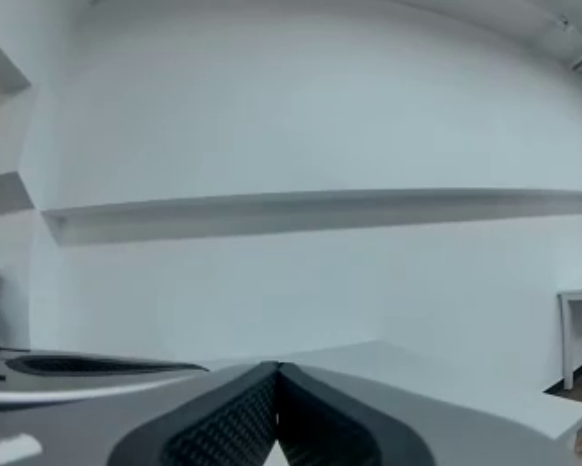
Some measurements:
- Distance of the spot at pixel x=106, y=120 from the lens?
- Roughly 121.0 centimeters from the viewpoint.
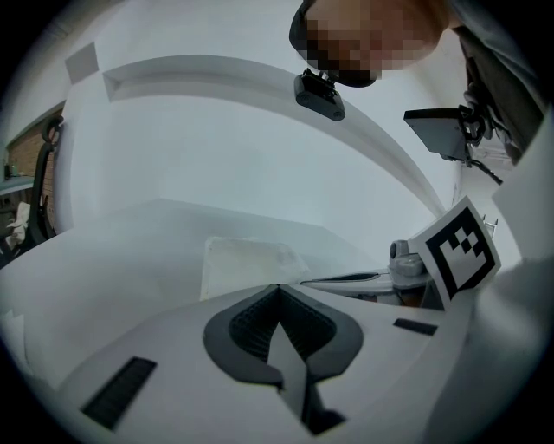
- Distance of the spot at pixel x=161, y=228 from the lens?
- Roughly 38.5 centimeters from the viewpoint.
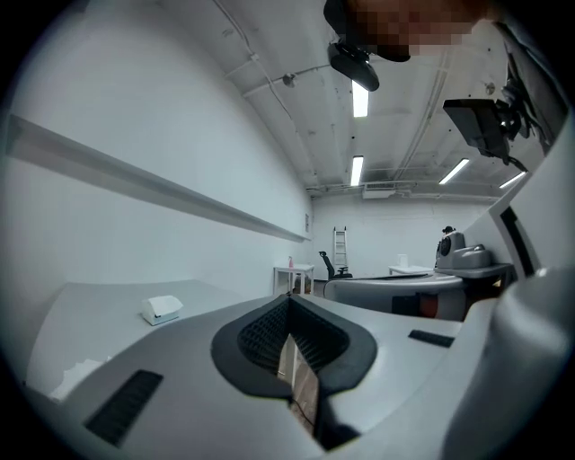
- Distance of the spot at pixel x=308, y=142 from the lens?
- Roughly 251.7 centimeters from the viewpoint.
